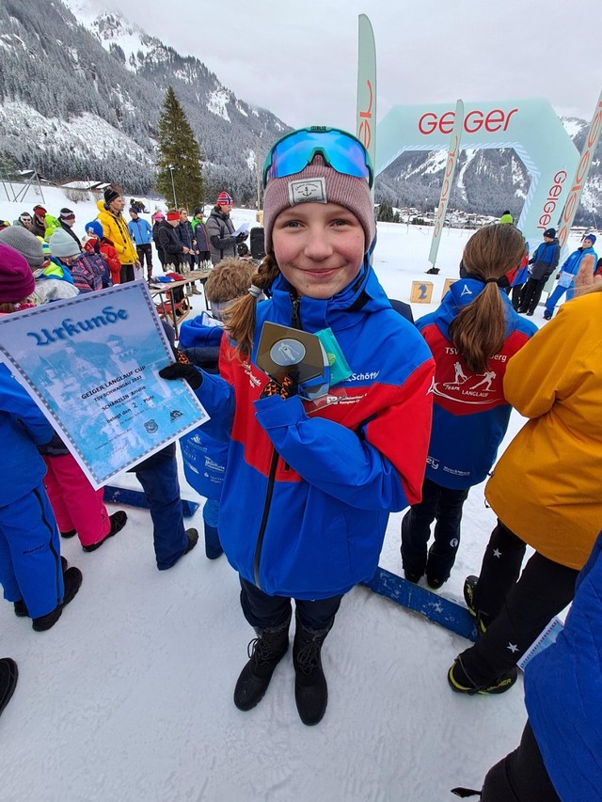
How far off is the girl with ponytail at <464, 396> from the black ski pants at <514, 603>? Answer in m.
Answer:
0.67 m.
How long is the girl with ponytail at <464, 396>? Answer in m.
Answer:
1.29 m.
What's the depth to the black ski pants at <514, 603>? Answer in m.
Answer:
1.31 m.
